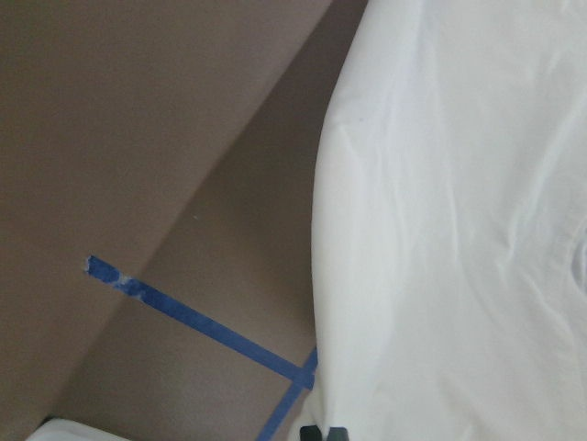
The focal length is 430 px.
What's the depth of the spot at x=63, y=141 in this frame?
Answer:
~0.224 m.
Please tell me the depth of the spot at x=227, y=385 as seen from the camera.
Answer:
~0.270 m.
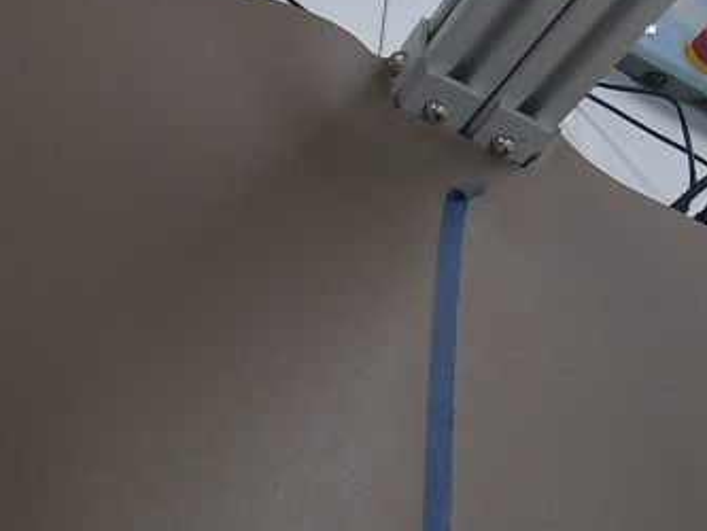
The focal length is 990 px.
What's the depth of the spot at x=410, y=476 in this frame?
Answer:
~0.308 m.
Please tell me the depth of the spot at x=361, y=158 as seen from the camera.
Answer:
~0.384 m.
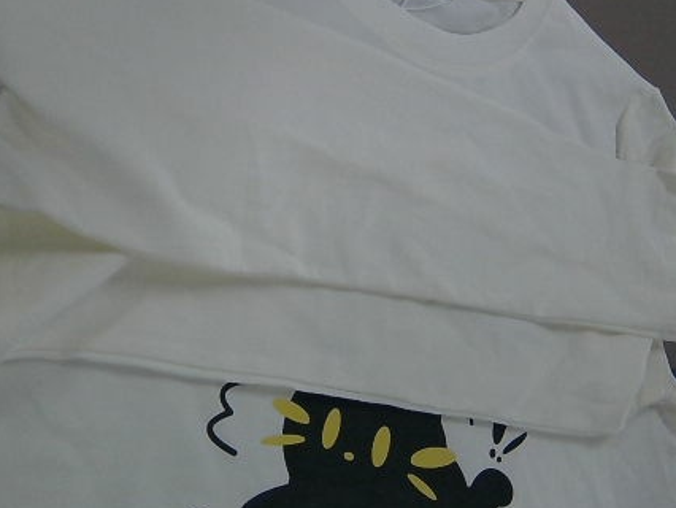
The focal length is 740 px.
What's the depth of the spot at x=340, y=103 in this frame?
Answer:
~0.394 m.
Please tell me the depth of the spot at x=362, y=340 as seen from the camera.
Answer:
~0.380 m.
